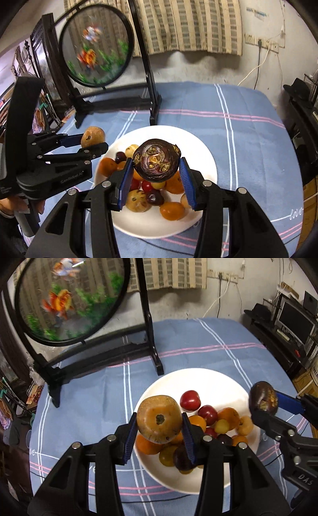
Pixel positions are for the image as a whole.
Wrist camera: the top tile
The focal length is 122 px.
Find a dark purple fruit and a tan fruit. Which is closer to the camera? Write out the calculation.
Dark purple fruit: at (157, 164), depth ≈ 10.5 cm
Tan fruit: at (93, 137), depth ≈ 16.8 cm
Comparison: 10.5 < 16.8
Answer: dark purple fruit
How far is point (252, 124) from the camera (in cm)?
27.1
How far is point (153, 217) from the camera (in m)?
0.184
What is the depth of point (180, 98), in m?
0.424
